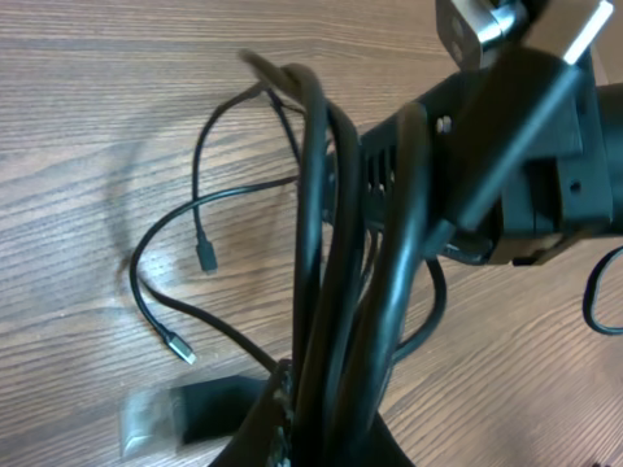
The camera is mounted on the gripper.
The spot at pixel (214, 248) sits 36.4 centimetres from the camera.
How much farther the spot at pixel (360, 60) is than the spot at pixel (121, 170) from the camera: 14.9 centimetres.
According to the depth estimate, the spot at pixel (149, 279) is 33.5 centimetres from the camera.
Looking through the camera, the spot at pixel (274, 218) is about 39.6 centimetres away.
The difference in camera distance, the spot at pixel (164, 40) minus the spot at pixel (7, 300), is 9.2 centimetres.
